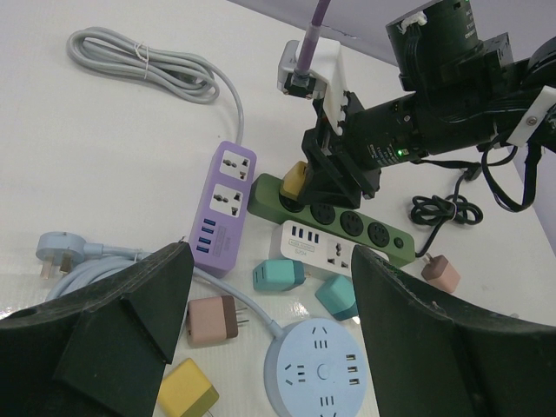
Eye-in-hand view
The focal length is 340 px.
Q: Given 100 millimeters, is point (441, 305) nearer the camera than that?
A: Yes.
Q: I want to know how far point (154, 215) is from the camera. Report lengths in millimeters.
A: 363 millimeters.
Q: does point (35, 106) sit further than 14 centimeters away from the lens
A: Yes.
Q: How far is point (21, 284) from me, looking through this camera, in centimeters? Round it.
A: 29 centimeters.
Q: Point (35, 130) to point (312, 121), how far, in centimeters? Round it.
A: 37 centimeters.
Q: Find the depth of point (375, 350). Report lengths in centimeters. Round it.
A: 11 centimeters.
